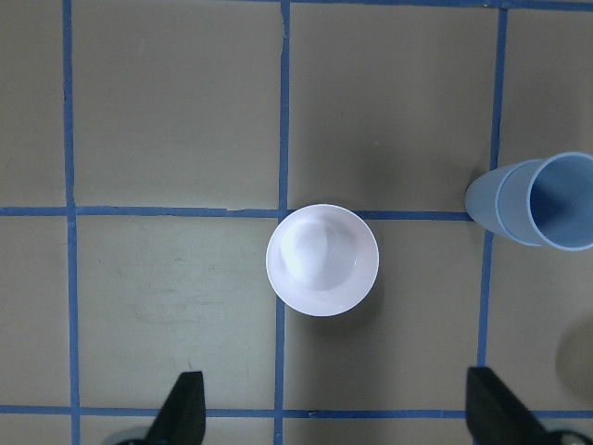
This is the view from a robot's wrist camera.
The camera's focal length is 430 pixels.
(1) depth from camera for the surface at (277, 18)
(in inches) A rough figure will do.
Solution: 19
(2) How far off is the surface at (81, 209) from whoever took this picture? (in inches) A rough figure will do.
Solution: 19
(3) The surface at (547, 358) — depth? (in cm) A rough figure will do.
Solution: 51
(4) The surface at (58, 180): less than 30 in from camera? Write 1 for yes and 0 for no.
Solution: 1
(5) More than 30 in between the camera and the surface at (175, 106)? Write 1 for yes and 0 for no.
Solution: 0
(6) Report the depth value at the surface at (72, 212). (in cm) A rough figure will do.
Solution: 49
